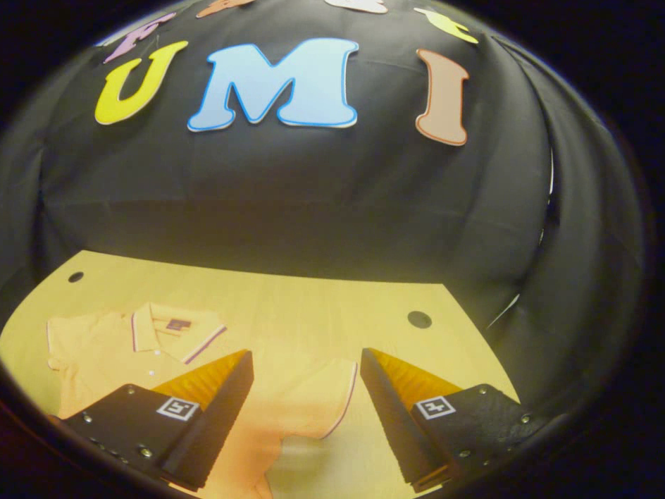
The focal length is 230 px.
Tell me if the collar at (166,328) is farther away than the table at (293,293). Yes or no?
no
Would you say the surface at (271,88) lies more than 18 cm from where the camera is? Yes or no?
yes
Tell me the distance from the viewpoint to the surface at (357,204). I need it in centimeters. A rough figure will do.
About 46 cm.
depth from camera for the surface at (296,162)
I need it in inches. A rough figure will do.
The depth is 16 in.
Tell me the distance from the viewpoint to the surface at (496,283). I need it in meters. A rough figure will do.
It's 0.56 m away.
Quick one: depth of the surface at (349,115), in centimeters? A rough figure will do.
Around 38 cm.
